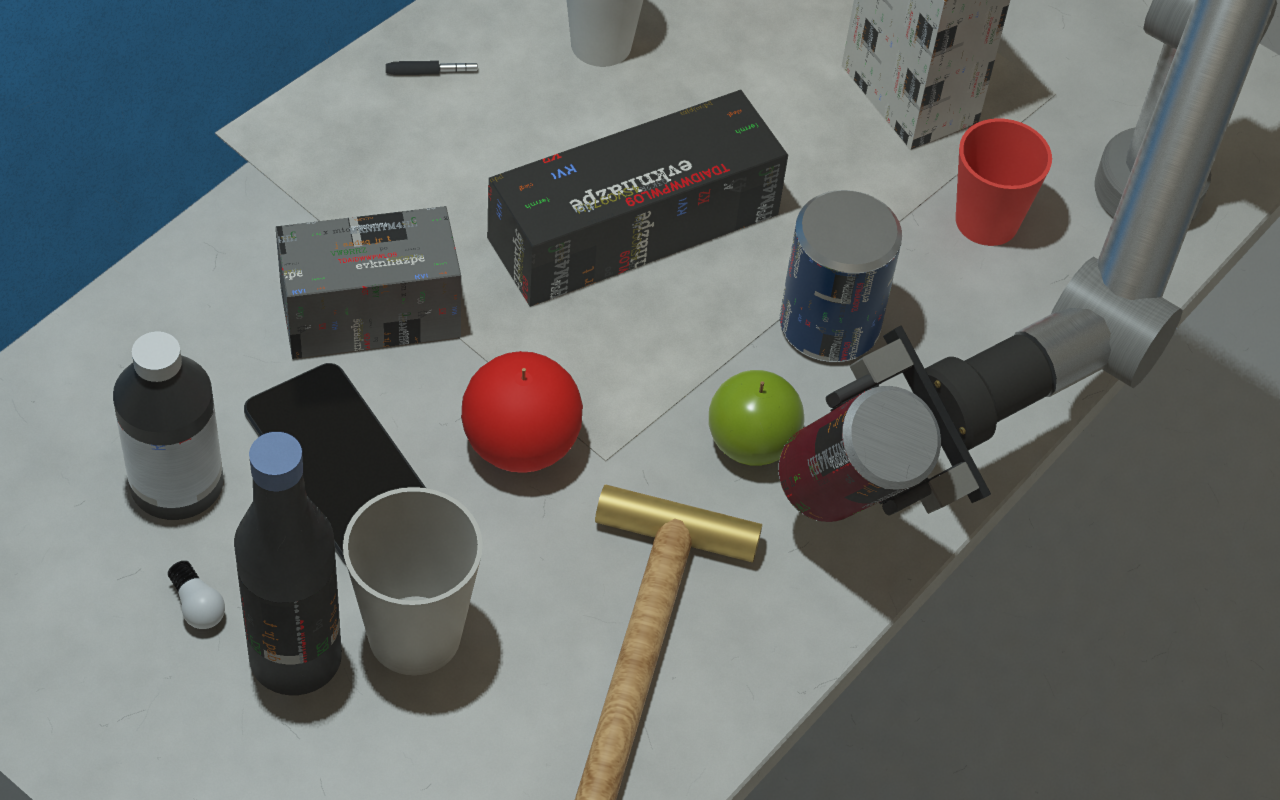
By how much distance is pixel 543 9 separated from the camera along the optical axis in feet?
6.409

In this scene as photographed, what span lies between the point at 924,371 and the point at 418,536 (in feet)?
1.130

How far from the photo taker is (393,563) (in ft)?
5.237

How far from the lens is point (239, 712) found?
1574mm

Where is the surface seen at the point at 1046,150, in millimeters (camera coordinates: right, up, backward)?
(297, 182, -1798)

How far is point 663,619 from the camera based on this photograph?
1.610 m

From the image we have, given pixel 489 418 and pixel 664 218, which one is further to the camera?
pixel 664 218

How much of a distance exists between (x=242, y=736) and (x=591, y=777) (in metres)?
0.225

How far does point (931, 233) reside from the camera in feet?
6.054

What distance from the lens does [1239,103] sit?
76.54 inches

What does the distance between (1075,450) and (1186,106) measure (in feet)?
4.346

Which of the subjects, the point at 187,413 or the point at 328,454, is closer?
the point at 187,413

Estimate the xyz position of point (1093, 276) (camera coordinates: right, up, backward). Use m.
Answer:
(0.303, 0.083, -1.647)

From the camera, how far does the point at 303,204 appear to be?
1821 millimetres

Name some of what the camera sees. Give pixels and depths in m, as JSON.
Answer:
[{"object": "plug", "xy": [426, 67], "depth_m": 1.896}, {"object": "bottle", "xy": [287, 574], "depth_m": 1.469}]

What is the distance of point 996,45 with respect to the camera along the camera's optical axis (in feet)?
6.039

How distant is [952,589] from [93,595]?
4.484ft
